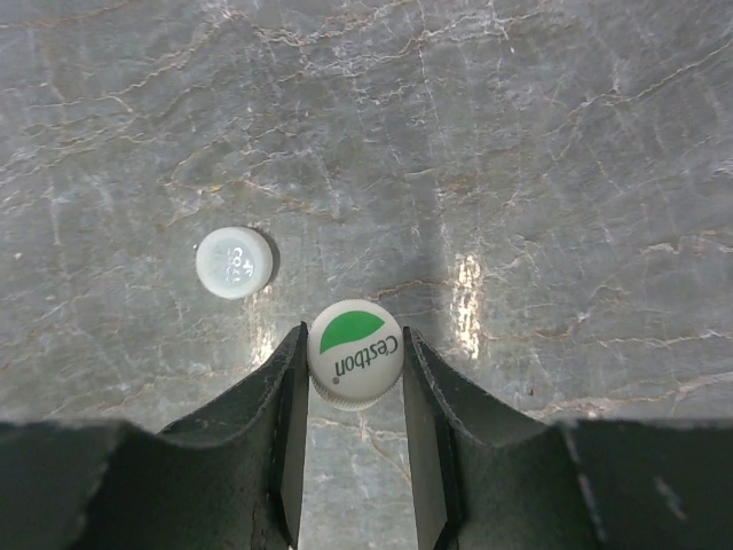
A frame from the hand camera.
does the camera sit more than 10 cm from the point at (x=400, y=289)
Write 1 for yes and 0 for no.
1
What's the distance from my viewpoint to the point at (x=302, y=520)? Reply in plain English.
Estimated at 22.0 cm.
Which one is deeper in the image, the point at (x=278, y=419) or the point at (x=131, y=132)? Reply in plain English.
It's the point at (x=131, y=132).
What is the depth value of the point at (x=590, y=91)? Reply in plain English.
I'd say 18.4 cm.
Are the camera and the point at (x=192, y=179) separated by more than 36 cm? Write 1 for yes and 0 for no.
0
